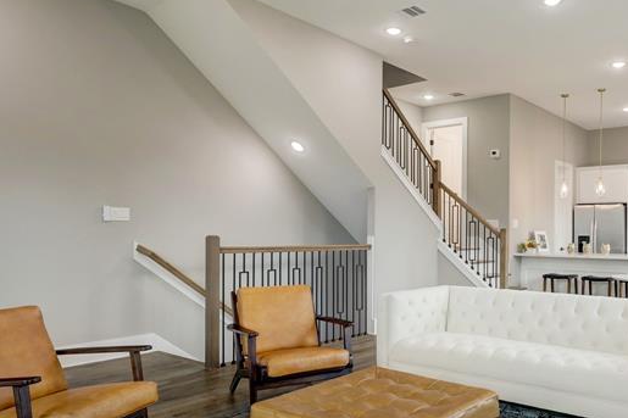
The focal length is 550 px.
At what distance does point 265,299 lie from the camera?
4.13m

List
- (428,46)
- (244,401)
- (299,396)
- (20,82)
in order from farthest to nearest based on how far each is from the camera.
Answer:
(428,46)
(20,82)
(244,401)
(299,396)

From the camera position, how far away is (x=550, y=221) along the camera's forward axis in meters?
8.86

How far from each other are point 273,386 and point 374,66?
414 cm

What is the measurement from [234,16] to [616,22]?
3.66 metres

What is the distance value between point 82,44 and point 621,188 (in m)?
8.68

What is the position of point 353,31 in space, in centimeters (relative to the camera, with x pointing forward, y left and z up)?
(584, -45, 187)

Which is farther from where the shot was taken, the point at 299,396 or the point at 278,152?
the point at 278,152

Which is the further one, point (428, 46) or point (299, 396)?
point (428, 46)

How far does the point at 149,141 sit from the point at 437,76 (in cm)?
378

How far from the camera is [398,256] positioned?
21.6ft

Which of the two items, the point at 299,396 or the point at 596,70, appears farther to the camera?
the point at 596,70

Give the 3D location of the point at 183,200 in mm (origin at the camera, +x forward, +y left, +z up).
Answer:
(6112, 1317, 79)

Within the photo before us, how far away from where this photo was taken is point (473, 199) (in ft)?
27.6

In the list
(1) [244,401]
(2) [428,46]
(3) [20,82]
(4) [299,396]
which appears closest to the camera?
(4) [299,396]

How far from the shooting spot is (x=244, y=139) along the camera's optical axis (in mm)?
6659

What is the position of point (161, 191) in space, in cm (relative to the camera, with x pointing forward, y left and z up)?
(594, 149, 16)

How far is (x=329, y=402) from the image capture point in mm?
2440

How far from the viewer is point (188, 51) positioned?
6.12 m

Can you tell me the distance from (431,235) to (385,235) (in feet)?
2.26

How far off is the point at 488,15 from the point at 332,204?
313 centimetres

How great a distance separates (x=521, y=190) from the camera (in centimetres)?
815

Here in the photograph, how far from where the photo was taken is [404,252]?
21.8 feet
